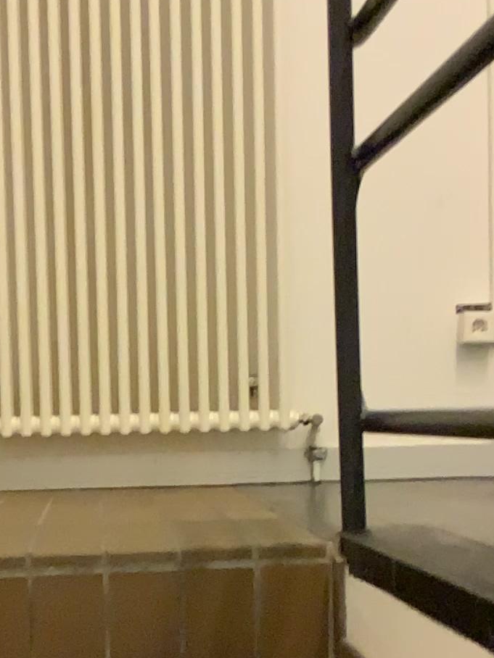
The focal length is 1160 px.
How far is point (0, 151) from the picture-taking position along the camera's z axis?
2699 millimetres

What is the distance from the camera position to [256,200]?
2735 mm

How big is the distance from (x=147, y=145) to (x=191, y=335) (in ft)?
1.47

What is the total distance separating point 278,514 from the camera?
1.94 meters

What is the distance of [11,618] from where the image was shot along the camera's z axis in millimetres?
1543

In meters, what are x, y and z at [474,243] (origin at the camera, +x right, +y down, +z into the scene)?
(0.53, -0.20, 2.76)

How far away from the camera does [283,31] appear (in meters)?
2.74

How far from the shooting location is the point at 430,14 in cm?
291

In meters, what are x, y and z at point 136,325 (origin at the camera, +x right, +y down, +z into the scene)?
(-0.26, -0.01, 2.71)

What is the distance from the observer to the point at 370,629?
1.48m

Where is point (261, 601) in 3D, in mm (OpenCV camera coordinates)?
(21, 381, 1589)

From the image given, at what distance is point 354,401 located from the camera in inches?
63.8

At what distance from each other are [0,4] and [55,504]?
1.30m

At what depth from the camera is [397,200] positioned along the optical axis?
2758 millimetres
